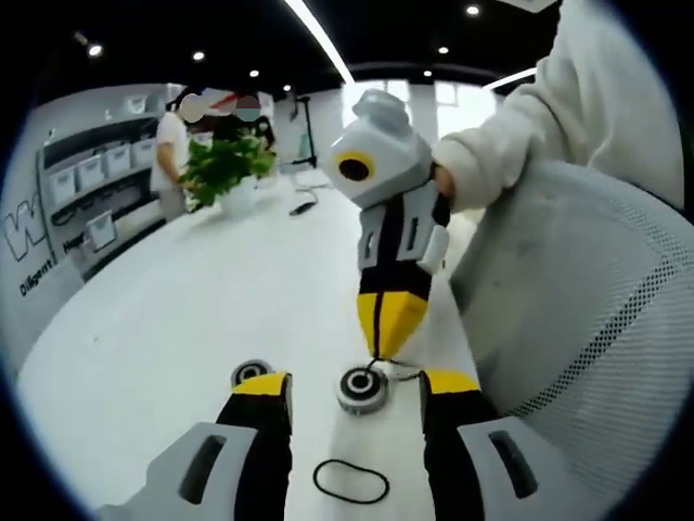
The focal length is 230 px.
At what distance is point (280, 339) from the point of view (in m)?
0.23

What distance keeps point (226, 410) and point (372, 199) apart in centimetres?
17.9

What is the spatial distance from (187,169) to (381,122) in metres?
0.76

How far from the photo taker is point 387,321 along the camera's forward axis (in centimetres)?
14.7

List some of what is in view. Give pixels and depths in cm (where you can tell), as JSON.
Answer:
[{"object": "wheel", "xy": [362, 390], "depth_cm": 15.5}, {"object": "loose rubber ring", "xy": [351, 481]}, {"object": "thin black strand", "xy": [400, 369]}]

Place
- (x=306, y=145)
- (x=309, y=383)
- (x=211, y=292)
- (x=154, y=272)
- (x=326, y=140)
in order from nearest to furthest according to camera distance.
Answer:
(x=309, y=383) → (x=211, y=292) → (x=154, y=272) → (x=306, y=145) → (x=326, y=140)

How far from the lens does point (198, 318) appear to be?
0.866ft

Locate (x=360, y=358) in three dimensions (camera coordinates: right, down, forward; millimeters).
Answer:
(7, 86, 203)

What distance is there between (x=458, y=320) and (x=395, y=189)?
0.512ft

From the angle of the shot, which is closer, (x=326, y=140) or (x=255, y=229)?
(x=255, y=229)

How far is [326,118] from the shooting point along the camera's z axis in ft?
13.30

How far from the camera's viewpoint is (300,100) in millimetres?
1699

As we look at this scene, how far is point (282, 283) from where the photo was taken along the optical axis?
12.75 inches

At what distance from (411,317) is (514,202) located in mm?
198

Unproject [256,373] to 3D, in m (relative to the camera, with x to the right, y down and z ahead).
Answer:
(-0.083, 0.092, 0.170)

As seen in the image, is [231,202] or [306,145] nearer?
[231,202]

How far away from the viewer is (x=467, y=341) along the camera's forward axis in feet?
0.67

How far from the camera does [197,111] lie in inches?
72.22
